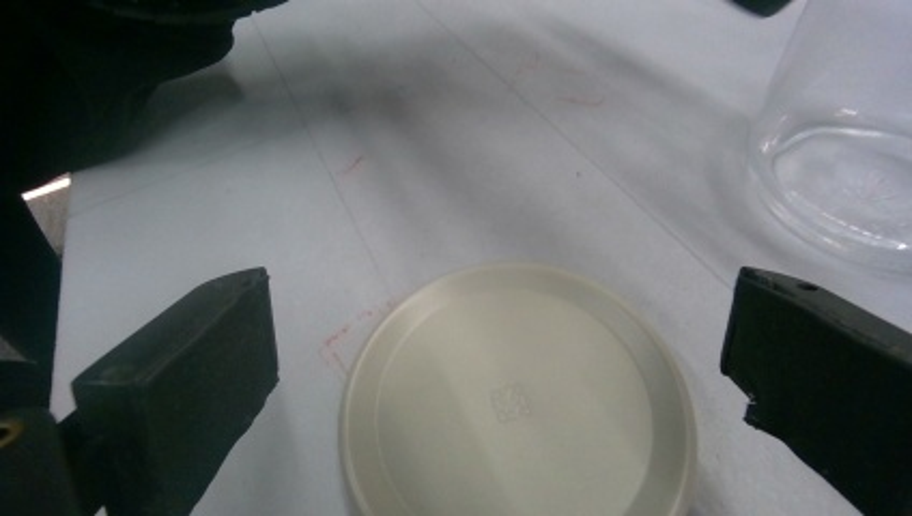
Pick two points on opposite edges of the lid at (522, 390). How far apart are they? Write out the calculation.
Actual size ≈ 8.0 cm
Edge pixels: (347, 390), (685, 390)
Size in pixels = 685 - 347 = 338 px
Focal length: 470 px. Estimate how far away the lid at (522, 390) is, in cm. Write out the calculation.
Distance = focal length · actual size / size in pixels = 470 · 8.0 / 338 = 11.1 cm
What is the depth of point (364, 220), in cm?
17.7
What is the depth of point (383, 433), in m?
0.108
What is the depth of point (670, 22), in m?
0.239
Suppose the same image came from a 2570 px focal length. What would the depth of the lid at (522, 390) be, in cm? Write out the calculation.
Distance = focal length · actual size / size in pixels = 2570 · 8.0 / 338 = 60.8 cm
